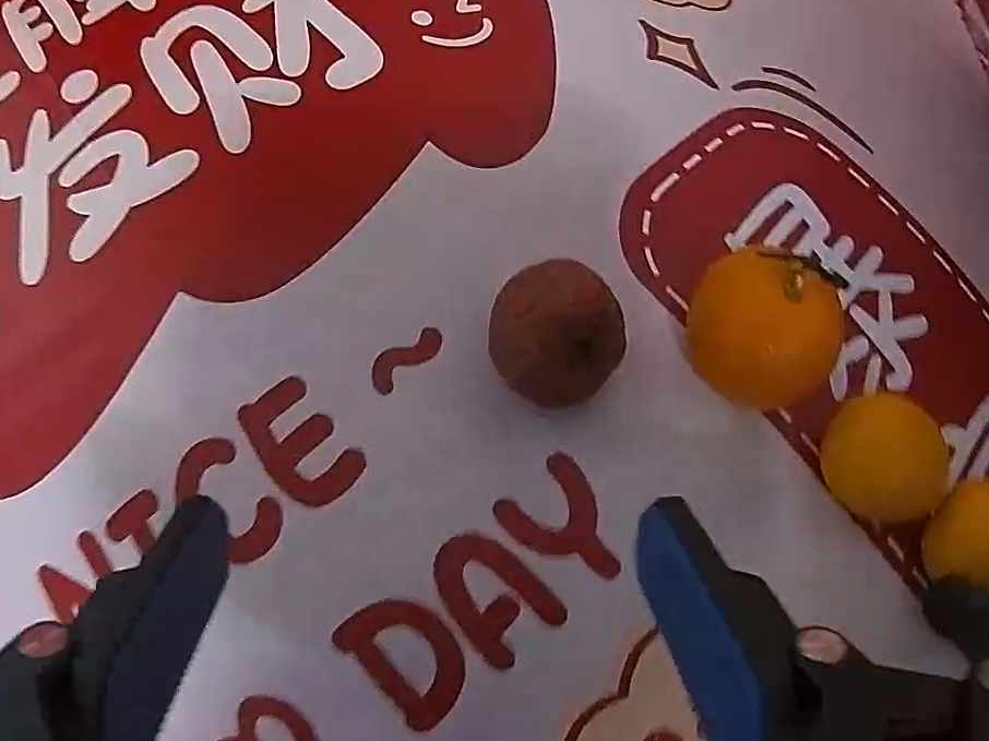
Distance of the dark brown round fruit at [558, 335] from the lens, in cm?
13.9
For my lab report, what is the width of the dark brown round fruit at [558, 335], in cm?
3.0
